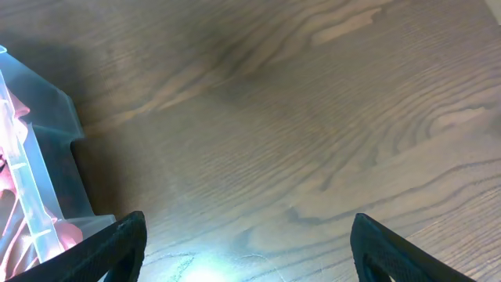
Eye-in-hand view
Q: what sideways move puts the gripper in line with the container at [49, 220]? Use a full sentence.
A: Lining my fingers up with the container at [49, 220] takes a sideways move of 0.140m to the left.
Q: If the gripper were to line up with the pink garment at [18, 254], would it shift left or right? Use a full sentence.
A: Relative to the gripper, the pink garment at [18, 254] is on the left.
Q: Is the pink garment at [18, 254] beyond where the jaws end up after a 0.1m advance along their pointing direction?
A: no
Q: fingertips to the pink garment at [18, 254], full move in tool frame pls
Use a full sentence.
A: The fingertips will meet the pink garment at [18, 254] after a gripper-frame move of 0.157m to the left, 0.072m down and 0.051m forward.
